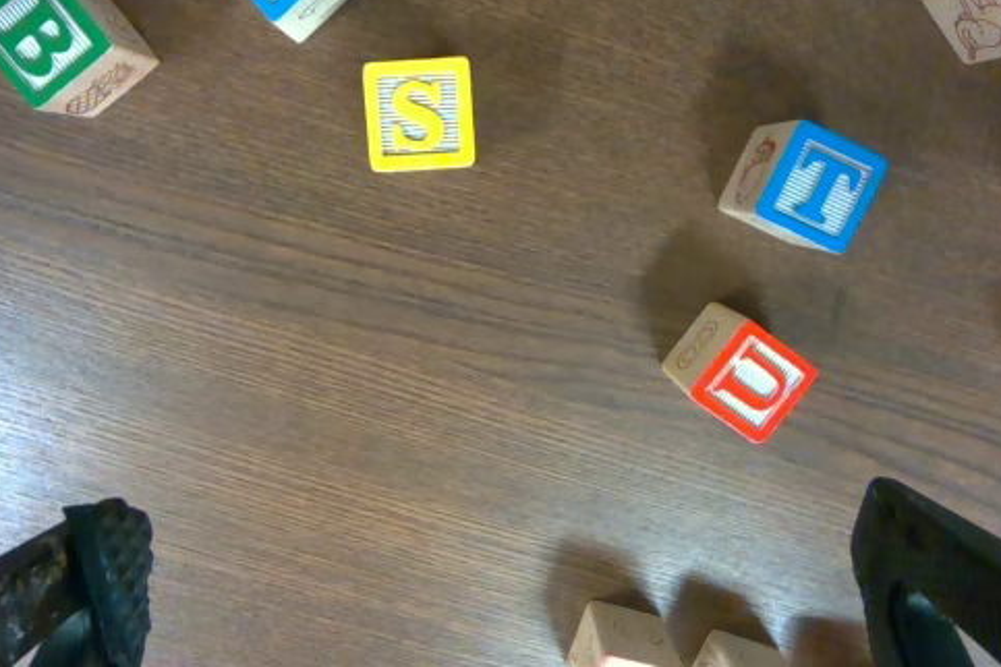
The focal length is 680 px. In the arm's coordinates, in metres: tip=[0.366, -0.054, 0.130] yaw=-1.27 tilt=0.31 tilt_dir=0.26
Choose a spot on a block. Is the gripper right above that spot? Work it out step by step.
Block: at (54, 34)
Going straight down, the gripper lands at: (472, 335)
Offset right in the image ≈ -0.117 m
Offset up in the image ≈ 0.091 m
Image right, in the arm's axes = (cos(yaw), sin(yaw)) = (cos(-1.27), sin(-1.27)) = (0.296, -0.955)
Image up, in the arm's axes = (-sin(yaw), cos(yaw)) = (0.955, 0.296)
Move = offset right × image right + offset up × image up = -0.117 × (0.296, -0.955) + 0.091 × (0.955, 0.296) = (0.052, 0.139) m
Target = tip + move = (0.366, -0.054) + (0.052, 0.139) = (0.418, 0.085) m
Length of the move = √(0.052² + 0.139²) = 0.148 m
Lined up (within 0.02 m)? 0.148 ≥ 0.02, so no
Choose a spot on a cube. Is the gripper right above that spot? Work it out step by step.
Cube: at (805, 181)
Going straight down, the gripper lands at: (472, 335)
Offset right in the image ≈ 0.096 m
Offset up in the image ≈ 0.053 m
Image right, in the arm's axes = (cos(yaw), sin(yaw)) = (cos(-1.27), sin(-1.27)) = (0.296, -0.955)
Image up, in the arm's axes = (-sin(yaw), cos(yaw)) = (0.955, 0.296)
Move = offset right × image right + offset up × image up = 0.096 × (0.296, -0.955) + 0.053 × (0.955, 0.296) = (0.079, -0.076) m
Target = tip + move = (0.366, -0.054) + (0.079, -0.076) = (0.445, -0.130) m
Length of the move = √(0.079² + (-0.076)²) = 0.110 m
Lined up (within 0.02 m)? 0.110 ≥ 0.02, so no
